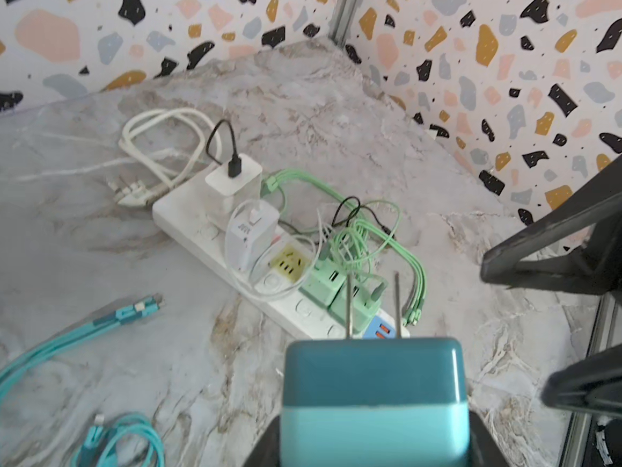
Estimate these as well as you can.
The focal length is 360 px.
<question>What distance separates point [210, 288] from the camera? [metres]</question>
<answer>Depth: 0.412 metres.</answer>
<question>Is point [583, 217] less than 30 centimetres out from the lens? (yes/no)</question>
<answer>Yes.</answer>
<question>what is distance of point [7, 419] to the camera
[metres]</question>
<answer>That's 0.323 metres.</answer>
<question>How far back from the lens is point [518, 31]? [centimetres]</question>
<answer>The camera is 54.5 centimetres from point [518, 31].</answer>
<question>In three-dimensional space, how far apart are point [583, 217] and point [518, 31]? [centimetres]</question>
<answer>The distance is about 57.2 centimetres.</answer>
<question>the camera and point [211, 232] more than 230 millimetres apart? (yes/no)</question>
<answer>Yes.</answer>
